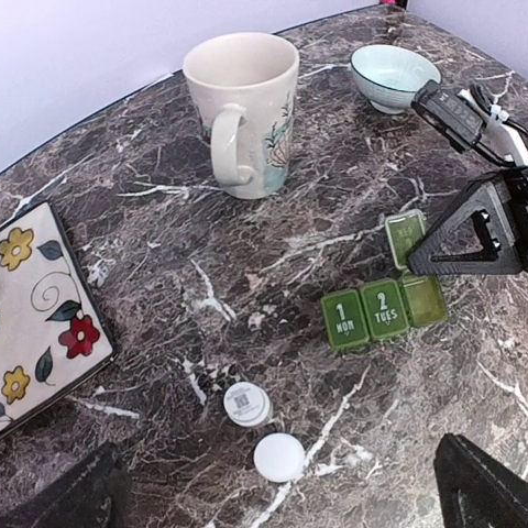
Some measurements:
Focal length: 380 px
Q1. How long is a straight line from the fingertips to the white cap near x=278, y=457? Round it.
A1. 12 cm.

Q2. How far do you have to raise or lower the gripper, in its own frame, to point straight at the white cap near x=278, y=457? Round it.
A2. Down 10 cm.

